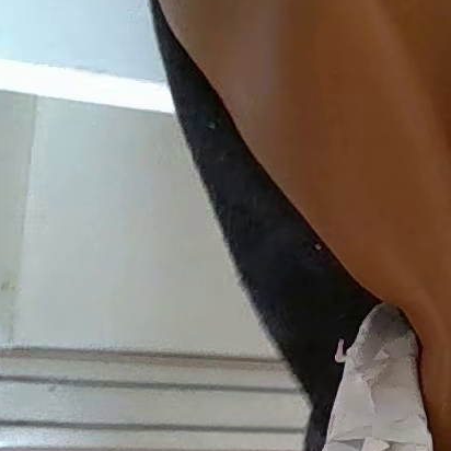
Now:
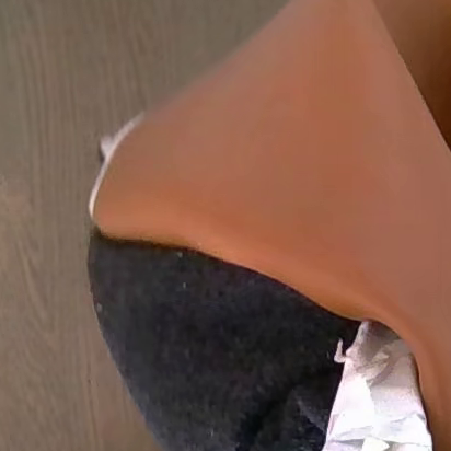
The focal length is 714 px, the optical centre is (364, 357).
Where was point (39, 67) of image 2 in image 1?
out of view
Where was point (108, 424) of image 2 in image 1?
out of view
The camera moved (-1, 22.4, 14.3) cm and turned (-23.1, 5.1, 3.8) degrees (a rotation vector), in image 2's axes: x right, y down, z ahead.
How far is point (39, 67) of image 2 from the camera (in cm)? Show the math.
In image 1: out of view, so can't triangulate
Depth by eye ~ 60.7 cm
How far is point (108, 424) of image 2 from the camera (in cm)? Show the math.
In image 1: out of view, so can't triangulate
Depth by eye ~ 67.7 cm
